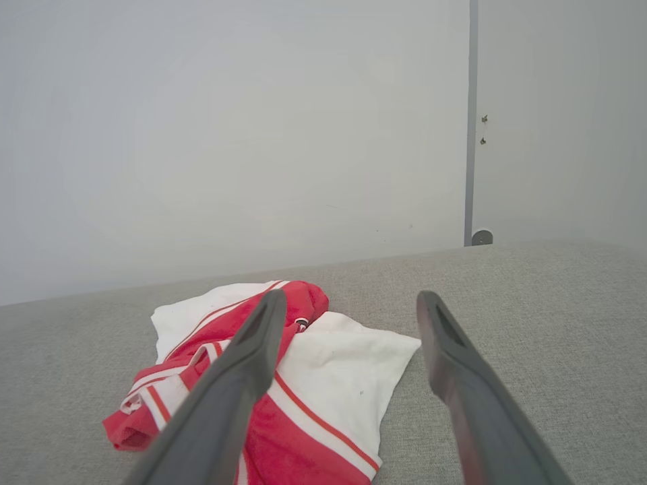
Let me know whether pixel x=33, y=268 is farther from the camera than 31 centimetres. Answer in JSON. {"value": true}
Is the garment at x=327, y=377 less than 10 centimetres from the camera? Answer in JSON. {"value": false}
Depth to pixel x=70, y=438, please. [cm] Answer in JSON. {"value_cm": 26.8}
